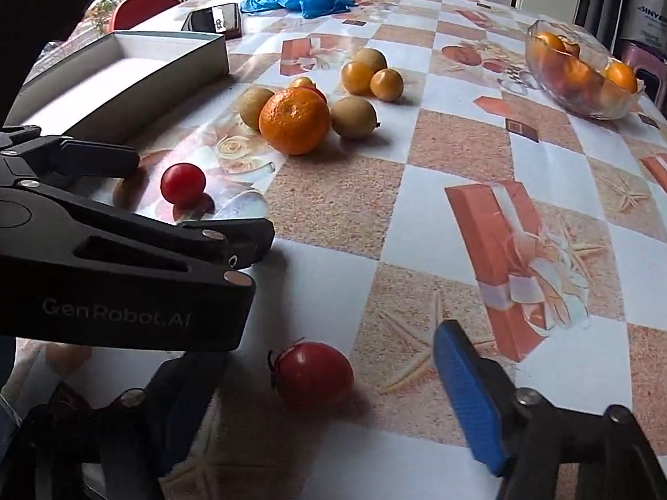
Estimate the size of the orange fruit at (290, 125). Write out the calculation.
Physical size ~ 3.6 cm
Endpoints: (274, 148), (315, 93)
Size in the image = sqrt((315 - 274)**2 + (148 - 93)**2) = 69 px
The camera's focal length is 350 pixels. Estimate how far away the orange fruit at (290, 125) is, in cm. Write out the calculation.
Distance from the camera = focal length * physical size / size in the image = 350 * 3.6 / 69 = 18.3 cm
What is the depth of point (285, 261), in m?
0.145
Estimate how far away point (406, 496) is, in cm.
8.5
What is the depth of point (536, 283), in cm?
13.5
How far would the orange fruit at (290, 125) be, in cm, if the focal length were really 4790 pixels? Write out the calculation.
Distance from the camera = focal length * physical size / size in the image = 4790 * 3.6 / 69 = 249.9 cm
